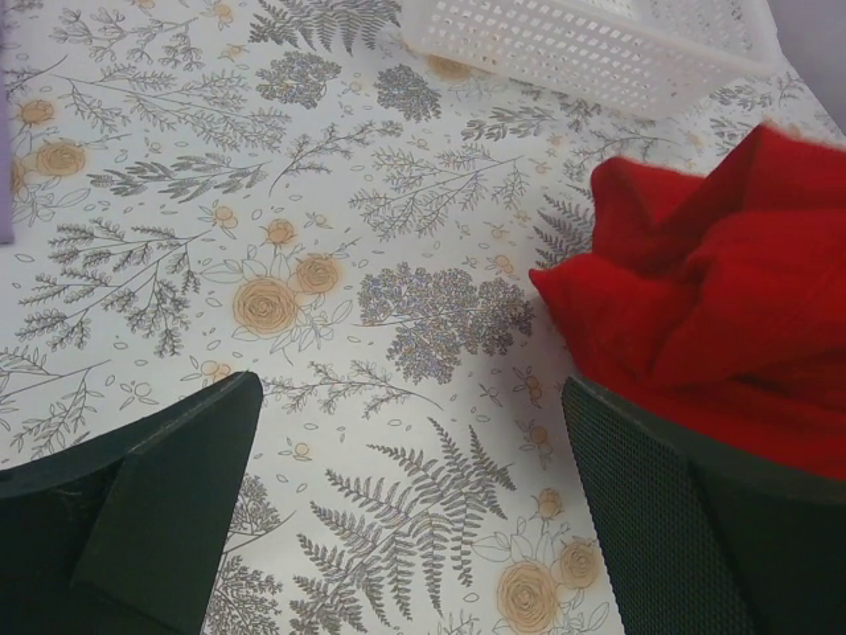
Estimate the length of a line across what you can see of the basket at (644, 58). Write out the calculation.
True size: about 27.9 cm
Edge pixels: (450, 59), (781, 59)
Size in the image = 781 - 450 = 331 px
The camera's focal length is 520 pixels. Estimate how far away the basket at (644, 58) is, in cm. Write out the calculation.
Distance = focal length * true size / size in the image = 520 * 27.9 / 331 = 43.8 cm
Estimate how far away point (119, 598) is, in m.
0.081
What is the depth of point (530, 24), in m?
0.402
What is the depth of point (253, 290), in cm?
32.8
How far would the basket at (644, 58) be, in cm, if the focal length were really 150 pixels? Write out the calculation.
Distance = focal length * true size / size in the image = 150 * 27.9 / 331 = 12.6 cm
